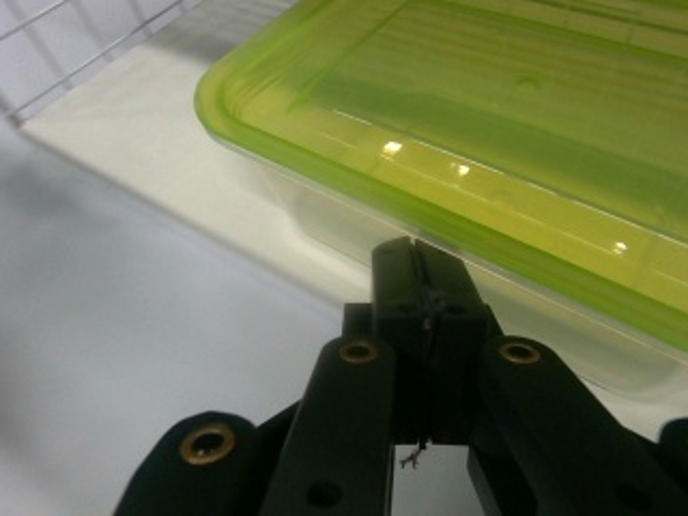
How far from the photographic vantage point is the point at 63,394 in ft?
0.49

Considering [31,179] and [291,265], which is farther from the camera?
[31,179]

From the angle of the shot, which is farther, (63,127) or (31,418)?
(63,127)

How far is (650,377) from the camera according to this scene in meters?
0.10

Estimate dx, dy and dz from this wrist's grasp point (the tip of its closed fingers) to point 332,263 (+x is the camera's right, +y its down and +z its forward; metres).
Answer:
(-0.018, -0.005, 0.039)

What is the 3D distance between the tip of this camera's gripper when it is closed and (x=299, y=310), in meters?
0.06

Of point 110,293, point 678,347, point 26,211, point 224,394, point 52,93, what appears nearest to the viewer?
point 678,347

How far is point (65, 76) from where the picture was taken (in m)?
0.23

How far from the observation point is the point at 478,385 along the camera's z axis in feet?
0.23

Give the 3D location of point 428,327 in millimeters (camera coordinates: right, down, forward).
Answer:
(14, 12, 77)

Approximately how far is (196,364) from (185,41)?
17.3 centimetres

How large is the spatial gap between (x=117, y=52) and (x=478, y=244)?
23.4 centimetres

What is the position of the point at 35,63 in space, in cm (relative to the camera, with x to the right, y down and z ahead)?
(-15.5, -9.8, 24.1)

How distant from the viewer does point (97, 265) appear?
0.588 ft

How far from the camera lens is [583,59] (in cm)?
19.5

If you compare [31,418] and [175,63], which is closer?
[31,418]

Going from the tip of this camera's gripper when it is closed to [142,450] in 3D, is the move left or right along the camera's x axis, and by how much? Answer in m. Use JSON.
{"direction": "left", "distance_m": 0.072}

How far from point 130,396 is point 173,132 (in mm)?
109

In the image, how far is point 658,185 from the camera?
6.27 inches

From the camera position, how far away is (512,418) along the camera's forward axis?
0.06 metres

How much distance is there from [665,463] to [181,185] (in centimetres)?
16.8

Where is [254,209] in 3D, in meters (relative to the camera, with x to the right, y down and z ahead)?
(-0.031, -0.017, 0.168)

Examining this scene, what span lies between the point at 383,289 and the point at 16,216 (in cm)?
18.6

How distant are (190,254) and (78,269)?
4.3cm

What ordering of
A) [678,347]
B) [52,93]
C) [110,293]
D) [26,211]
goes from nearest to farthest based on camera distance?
[678,347] < [110,293] < [26,211] < [52,93]

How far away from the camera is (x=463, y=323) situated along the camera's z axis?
2.93 inches

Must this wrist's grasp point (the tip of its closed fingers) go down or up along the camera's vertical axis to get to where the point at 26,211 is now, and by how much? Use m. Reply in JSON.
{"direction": "up", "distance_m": 0.026}
